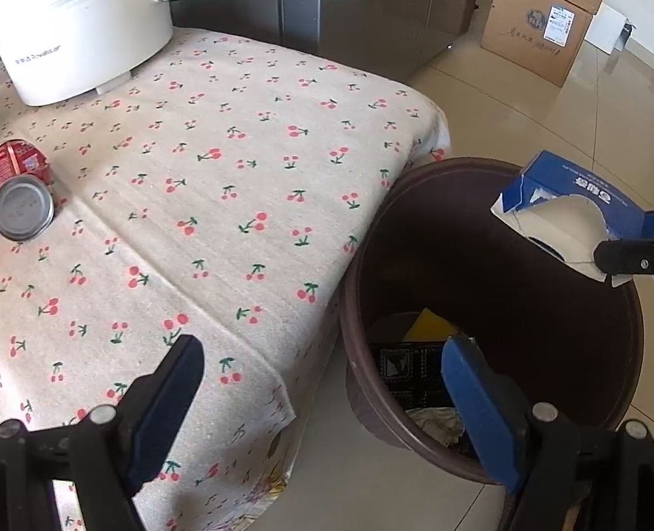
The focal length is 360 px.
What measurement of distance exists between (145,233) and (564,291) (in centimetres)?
37.5

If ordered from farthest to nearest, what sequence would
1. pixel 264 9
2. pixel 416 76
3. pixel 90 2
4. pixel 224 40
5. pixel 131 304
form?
pixel 416 76 → pixel 264 9 → pixel 224 40 → pixel 90 2 → pixel 131 304

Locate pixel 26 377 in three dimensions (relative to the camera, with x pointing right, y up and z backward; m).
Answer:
(-0.173, -0.068, -0.147)

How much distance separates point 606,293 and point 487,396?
277 mm

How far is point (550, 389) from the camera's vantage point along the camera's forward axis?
1.031 ft

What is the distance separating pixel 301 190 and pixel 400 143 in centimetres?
8.4

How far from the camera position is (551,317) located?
1.105 ft

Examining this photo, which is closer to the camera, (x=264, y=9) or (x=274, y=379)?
(x=274, y=379)

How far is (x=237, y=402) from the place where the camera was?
157 millimetres

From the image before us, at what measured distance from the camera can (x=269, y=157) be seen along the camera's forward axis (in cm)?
23.7

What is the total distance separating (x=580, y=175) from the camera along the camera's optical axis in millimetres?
183

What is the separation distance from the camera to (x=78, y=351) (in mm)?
158

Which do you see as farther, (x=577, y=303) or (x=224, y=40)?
(x=224, y=40)

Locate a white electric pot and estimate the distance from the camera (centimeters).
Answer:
[81,25], 21.9 centimeters

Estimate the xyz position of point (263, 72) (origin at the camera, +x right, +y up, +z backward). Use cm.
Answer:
(-6.0, 18.2, -30.2)

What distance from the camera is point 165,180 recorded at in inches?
8.85

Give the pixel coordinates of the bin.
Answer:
(625,347)

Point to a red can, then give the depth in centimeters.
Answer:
(19, 195), 17.5 centimeters

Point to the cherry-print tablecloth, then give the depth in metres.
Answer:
(221, 183), 0.223 metres

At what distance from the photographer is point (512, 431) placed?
0.067 m

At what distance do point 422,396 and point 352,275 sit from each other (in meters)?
0.268
